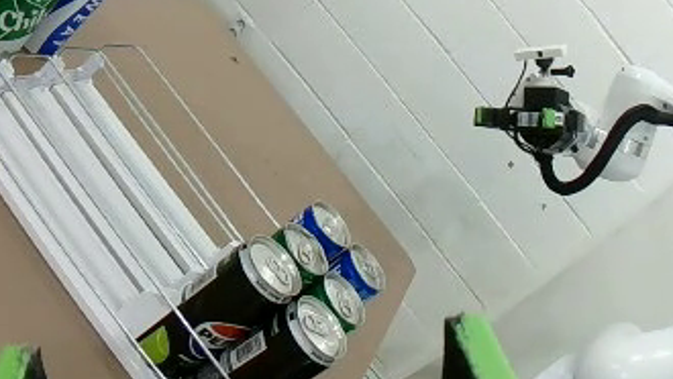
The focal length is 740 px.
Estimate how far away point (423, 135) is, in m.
2.125
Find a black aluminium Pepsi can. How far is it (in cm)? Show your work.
Position in the image: (231, 302)
Edge pixels: (197, 279), (244, 338)
Apparent size = √((244 - 197)² + (338 - 279)²) = 75 px
Real size ≈ 5.6 cm
Distance = focal length × real size / apparent size = 740 × 5.6 / 75 = 55.3 cm
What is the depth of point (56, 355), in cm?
51.4
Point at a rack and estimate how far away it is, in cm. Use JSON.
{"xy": [117, 227], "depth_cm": 66.3}
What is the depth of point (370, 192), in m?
2.192
